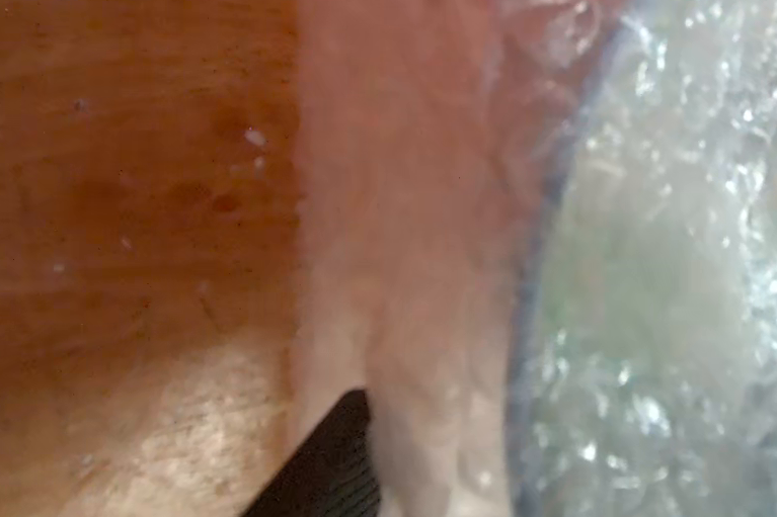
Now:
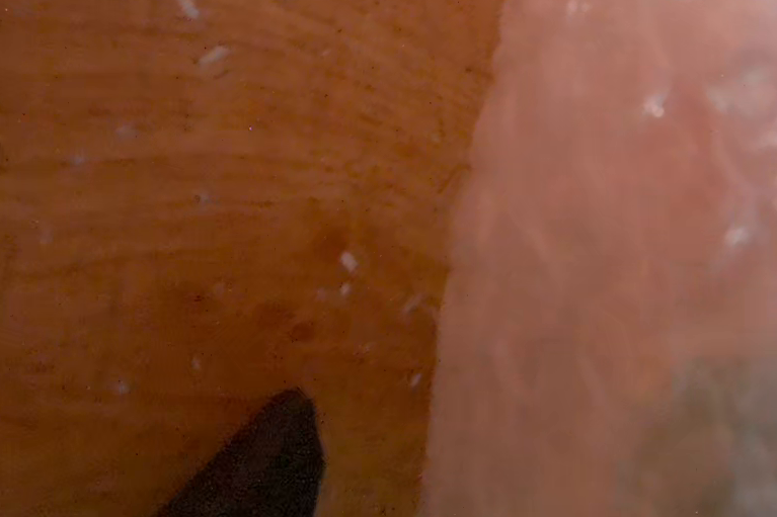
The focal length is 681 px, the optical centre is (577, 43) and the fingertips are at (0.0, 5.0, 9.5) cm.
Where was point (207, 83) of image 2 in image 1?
[50, 4]
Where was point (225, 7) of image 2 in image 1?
out of view
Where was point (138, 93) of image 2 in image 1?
out of view
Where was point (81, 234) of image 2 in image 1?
out of view
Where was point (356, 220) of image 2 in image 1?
[251, 100]
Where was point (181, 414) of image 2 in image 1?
[123, 283]
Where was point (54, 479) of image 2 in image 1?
[22, 342]
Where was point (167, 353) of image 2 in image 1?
[93, 237]
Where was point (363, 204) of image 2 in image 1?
[255, 85]
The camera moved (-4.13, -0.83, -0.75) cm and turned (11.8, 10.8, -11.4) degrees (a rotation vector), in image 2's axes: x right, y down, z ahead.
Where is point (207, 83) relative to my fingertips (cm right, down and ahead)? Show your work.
Same point in image 1: (50, 4)
Lens distortion: small
Corrected for the turn = (50, 4) rotated by (-11.8, -10.8, 11.4) degrees = (-179, 13)
Disparity in x = -179 - 207 = -386 px
Pixels from centre = -179 - 577 = -756 px
Depth = (focal length * move right - pixels from centre * move ahead) / disparity = (681 * (-4.13) - (-756) * (-0.75)) / (-386) = (-2812.53 - 567) / (-386) = -3379.53 / (-386) = 8.8 cm
Right of the camera = (x - centre x) * depth / focal length = (207 - 577) * 8.8 / 681 = -4.8 cm
Down from the camera = (y - centre y) * depth / focal length = (83 - 43) * 8.8 / 681 = 0.5 cm
From the fingertips = (right, down, depth) - fingertips = (-4.8, 0.5, 8.8) - (0.0, 5.0, 9.5) = (-4.8, -4.5, -0.7) cm
Between the fingers? no
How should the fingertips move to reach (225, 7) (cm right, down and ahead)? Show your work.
Same point in image 1: out of view, so can't triangulate
Depth by eye ~ 8.8 cm
Right of the camera = (x - centre x) * depth / focal length = (225 - 577) * 8.8 / 681 = -4.5 cm
Down from the camera = (y - centre y) * depth / focal length = (7 - 43) * 8.8 / 681 = -0.5 cm
From the fingertips = (right, down, depth) - fingertips = (-4.5, -0.5, 8.8) - (0.0, 5.0, 9.5) = (-4.5, -5.5, -0.7) cm
Between the fingers? no
